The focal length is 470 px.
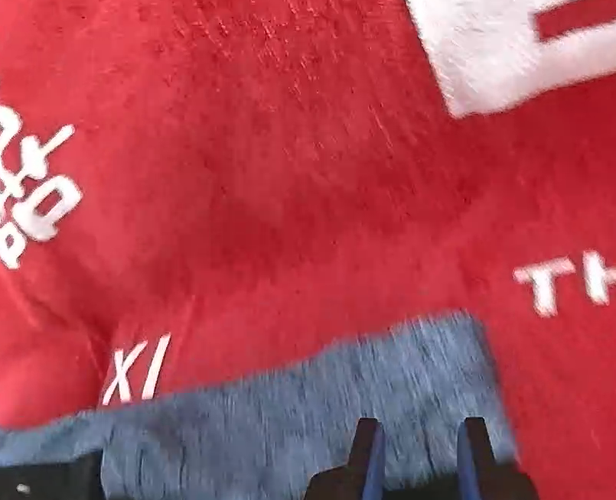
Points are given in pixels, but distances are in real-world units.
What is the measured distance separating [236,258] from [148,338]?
0.130 metres

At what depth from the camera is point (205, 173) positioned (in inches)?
9.39

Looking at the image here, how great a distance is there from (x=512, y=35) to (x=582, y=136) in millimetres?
63

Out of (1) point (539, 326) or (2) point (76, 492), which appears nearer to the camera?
(1) point (539, 326)

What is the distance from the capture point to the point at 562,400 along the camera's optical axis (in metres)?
0.165

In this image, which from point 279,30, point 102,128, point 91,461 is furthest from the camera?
point 91,461

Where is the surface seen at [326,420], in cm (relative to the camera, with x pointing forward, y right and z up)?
(17.3, 0.6, -6.5)

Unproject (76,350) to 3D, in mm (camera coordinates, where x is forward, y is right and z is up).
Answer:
(435, -243, -91)

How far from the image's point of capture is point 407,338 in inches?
6.98

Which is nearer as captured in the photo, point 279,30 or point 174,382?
point 279,30

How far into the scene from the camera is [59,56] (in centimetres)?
20.0

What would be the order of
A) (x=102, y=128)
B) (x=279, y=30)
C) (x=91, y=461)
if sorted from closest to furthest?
(x=279, y=30) → (x=102, y=128) → (x=91, y=461)

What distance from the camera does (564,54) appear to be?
0.160 metres

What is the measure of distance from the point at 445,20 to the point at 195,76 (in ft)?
0.353

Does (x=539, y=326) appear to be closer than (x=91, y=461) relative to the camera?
Yes

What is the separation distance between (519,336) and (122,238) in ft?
0.786

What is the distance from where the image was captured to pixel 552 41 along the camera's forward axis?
15.7 centimetres

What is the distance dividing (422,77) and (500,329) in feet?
0.385

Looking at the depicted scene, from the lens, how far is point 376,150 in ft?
0.704

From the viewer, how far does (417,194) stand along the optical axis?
23.4cm

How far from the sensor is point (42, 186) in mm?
263

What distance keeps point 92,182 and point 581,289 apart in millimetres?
264

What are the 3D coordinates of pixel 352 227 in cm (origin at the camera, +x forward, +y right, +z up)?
(26.0, 2.4, 1.2)
